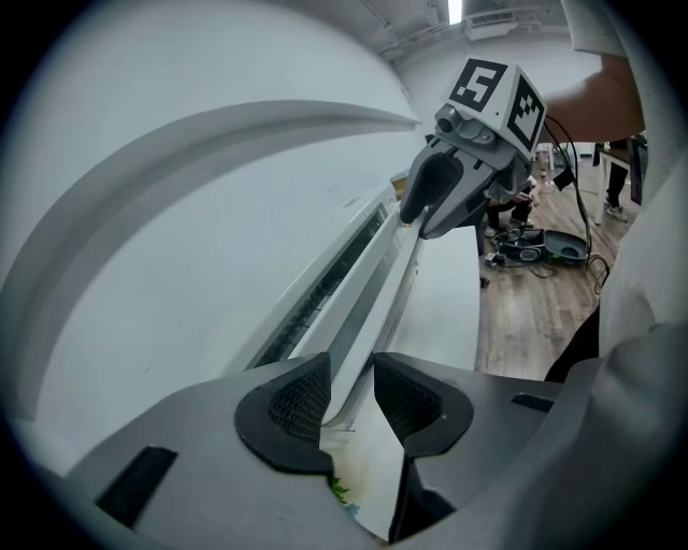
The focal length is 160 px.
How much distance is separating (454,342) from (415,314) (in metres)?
0.108

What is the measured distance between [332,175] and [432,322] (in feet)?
2.896

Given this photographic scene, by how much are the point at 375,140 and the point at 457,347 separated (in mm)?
1709

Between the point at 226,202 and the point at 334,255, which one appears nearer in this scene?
the point at 334,255

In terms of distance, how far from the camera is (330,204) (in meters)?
0.817

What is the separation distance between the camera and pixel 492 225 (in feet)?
4.342

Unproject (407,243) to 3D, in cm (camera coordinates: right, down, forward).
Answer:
(6.1, -3.2, 15.9)

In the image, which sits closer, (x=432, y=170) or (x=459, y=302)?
(x=432, y=170)

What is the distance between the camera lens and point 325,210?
78.9 cm

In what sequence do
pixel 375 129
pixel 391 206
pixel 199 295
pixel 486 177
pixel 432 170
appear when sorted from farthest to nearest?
pixel 375 129, pixel 199 295, pixel 391 206, pixel 432 170, pixel 486 177

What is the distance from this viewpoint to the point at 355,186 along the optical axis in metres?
0.984

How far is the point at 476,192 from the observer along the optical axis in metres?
0.119

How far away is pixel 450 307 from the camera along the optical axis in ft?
1.075

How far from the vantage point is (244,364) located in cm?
10.8

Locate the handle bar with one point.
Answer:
[376,319]

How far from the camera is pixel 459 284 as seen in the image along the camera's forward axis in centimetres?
36.1

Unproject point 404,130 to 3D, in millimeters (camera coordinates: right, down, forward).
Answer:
(890, -2296, 2005)

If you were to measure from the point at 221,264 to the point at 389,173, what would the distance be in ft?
5.038
